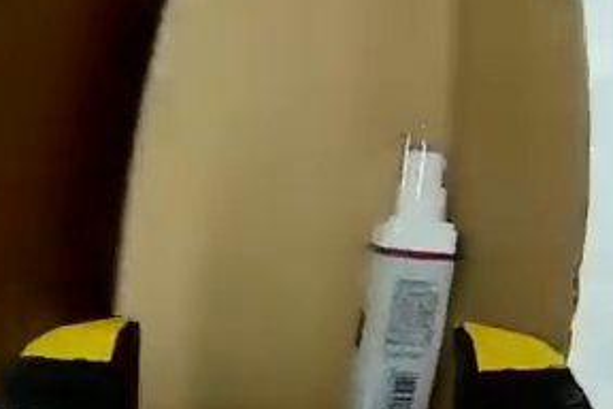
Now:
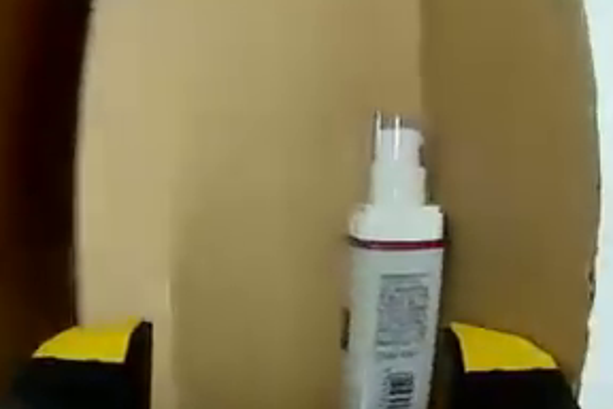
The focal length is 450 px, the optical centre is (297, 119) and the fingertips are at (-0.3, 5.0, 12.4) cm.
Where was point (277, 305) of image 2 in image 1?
[299, 300]
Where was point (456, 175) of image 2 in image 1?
[472, 196]
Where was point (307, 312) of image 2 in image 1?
[326, 309]
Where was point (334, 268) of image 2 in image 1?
[355, 271]
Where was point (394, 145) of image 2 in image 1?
[420, 167]
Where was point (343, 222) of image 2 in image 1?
[367, 231]
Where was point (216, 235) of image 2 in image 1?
[249, 234]
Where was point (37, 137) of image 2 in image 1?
[99, 134]
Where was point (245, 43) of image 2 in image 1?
[294, 66]
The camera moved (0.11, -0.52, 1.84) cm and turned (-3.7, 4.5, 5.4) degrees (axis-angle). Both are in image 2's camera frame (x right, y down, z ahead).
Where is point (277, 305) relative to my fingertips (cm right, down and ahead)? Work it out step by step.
Match in image 1: (299, 300)
Lens distortion: small
Corrected for the turn = (299, 300) rotated by (3.7, -4.5, -5.4) degrees = (279, 268)
Disparity in y = 268 - 305 = -37 px
Pixels from centre = 268 - 119 = 149 px
Depth = (focal length * move down - pixels from centre * move ahead) / disparity = (450 * (-0.52) - 149 * 1.84) / (-37) = (-234 - 274.16) / (-37) = -508.16 / (-37) = 13.7 cm
Right of the camera: about -0.6 cm
Down from the camera: about 6.0 cm
From the fingertips = (right, down, depth) - fingertips = (-0.6, 6.0, 13.7) - (-0.3, 5.0, 12.4) = (-0.3, 1.0, 1.3) cm
Between the fingers? maybe
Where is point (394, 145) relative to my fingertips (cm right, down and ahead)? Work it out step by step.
Match in image 1: (420, 167)
Lens distortion: small
Corrected for the turn = (420, 167) rotated by (3.7, -4.5, -5.4) degrees = (385, 127)
Disparity in y = 127 - 145 = -18 px
Pixels from centre = 127 - 119 = 8 px
Depth = (focal length * move down - pixels from centre * move ahead) / disparity = (450 * (-0.52) - 8 * 1.84) / (-18) = (-234 - 14.72) / (-18) = -248.72 / (-18) = 13.8 cm
Right of the camera = (x - centre x) * depth / focal length = (394 - 297) * 13.8 / 450 = 3.0 cm
Down from the camera = (y - centre y) * depth / focal length = (145 - 119) * 13.8 / 450 = 0.8 cm
From the fingertips = (right, down, depth) - fingertips = (3.0, 0.8, 13.8) - (-0.3, 5.0, 12.4) = (3.3, -4.2, 1.4) cm
Between the fingers? no
